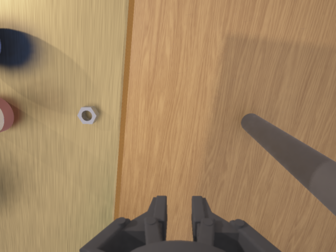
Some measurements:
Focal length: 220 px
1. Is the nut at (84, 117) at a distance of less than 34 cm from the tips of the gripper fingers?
Yes
